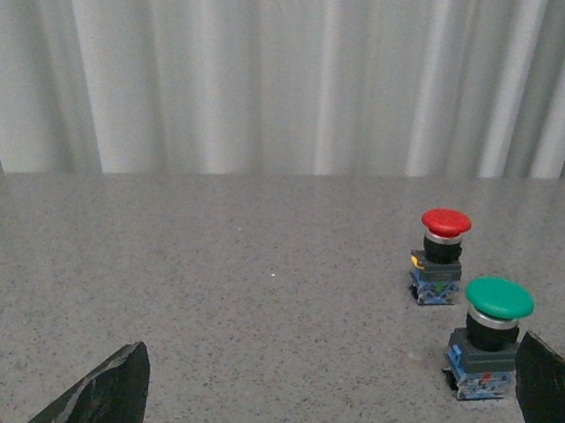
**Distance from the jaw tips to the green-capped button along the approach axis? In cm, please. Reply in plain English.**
In the pointing direction, the distance still to close between the jaws and the green-capped button is 13.4 cm.

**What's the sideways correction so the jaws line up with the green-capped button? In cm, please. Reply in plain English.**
The TCP must translate sideways to align with the green-capped button, by 11.6 cm right.

